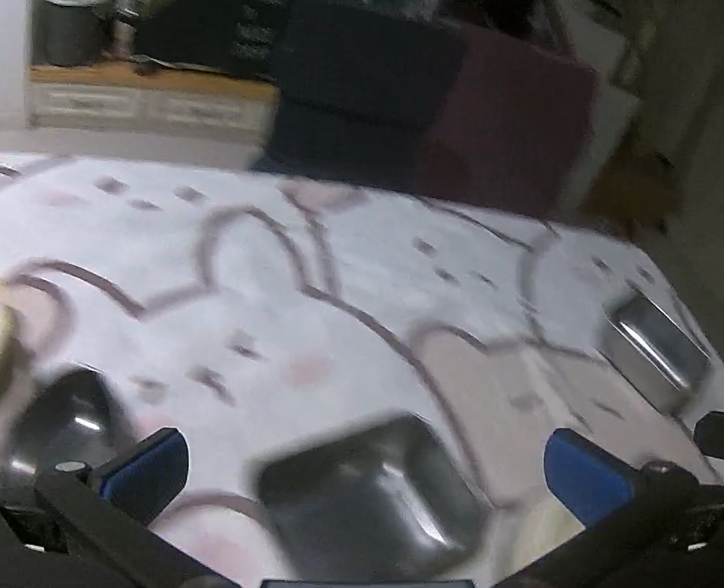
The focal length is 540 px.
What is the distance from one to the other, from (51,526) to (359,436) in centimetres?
28.2

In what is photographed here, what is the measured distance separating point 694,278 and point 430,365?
2718mm

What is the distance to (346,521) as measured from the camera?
33.8cm

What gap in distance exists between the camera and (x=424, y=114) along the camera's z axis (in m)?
1.207

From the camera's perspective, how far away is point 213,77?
1.954 metres

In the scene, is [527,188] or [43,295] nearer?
[43,295]

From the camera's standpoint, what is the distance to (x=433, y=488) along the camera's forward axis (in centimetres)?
35.4

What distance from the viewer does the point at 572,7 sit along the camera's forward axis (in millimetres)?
1855

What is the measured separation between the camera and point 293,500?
33.7cm

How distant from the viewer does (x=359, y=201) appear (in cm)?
62.2

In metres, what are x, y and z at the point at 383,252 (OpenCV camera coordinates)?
(0.022, -0.043, 0.566)

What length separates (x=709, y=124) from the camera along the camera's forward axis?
253.2 cm

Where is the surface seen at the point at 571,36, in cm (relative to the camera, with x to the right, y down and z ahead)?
(86.6, -107.6, 195.4)

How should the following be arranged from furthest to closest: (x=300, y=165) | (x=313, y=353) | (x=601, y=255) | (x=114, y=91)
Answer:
1. (x=114, y=91)
2. (x=300, y=165)
3. (x=601, y=255)
4. (x=313, y=353)

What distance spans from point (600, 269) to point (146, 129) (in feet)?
6.149

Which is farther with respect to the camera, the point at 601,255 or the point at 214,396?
the point at 601,255

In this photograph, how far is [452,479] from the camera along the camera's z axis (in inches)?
13.42

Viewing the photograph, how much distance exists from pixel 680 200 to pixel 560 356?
2.852 m

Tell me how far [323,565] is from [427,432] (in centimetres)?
11.3

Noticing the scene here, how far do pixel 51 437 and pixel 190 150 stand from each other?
73.53 inches

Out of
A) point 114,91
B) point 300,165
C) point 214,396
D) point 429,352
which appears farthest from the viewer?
point 114,91

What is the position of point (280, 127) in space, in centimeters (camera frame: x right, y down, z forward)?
(-19.0, -38.5, 120.8)

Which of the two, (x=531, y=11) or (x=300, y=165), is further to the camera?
(x=531, y=11)
